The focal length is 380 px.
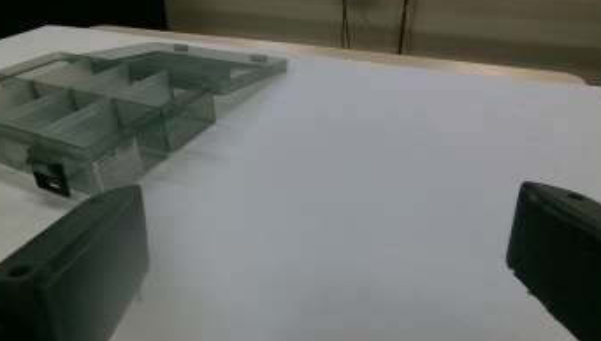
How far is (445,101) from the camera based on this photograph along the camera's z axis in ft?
1.186

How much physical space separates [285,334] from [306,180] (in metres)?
0.116

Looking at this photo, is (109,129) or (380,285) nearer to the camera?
(380,285)

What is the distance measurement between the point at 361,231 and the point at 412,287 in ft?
0.144

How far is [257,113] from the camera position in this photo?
0.346 meters

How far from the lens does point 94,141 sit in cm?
27.0

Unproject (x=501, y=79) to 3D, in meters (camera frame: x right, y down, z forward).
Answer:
(0.210, -0.094, 0.402)

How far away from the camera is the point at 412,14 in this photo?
1.448 metres

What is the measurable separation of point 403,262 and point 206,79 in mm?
212

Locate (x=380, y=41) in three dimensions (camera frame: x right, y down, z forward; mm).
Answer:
(317, -513, 1525)

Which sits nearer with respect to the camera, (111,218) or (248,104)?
(111,218)

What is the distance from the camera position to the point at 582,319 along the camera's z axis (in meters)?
0.073

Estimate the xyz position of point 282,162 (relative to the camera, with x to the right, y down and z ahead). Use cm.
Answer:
(-1.4, -0.6, 28.0)

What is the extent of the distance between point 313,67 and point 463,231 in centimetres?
28.4

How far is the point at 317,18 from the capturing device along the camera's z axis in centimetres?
154.7

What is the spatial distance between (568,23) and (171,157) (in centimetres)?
153.2

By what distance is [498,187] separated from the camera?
0.824 feet

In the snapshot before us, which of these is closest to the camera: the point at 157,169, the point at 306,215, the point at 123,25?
the point at 306,215

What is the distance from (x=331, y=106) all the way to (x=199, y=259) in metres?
0.205

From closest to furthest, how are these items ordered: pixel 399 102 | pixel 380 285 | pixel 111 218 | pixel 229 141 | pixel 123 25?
pixel 111 218 → pixel 380 285 → pixel 229 141 → pixel 399 102 → pixel 123 25

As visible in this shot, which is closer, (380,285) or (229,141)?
(380,285)

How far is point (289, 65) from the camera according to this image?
0.449 m

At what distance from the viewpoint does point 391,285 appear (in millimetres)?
188
